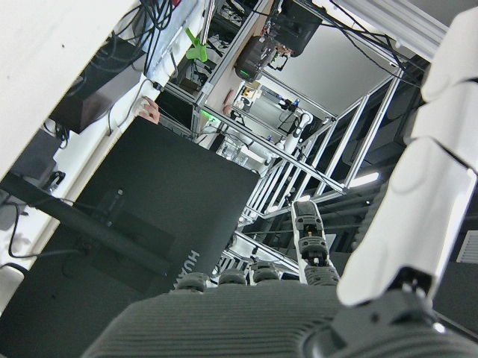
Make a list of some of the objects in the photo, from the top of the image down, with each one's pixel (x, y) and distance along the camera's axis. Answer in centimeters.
1. green plastic clamp: [198, 51]; 115.9 cm
2. ceiling light: [439, 327]; 6.9 cm

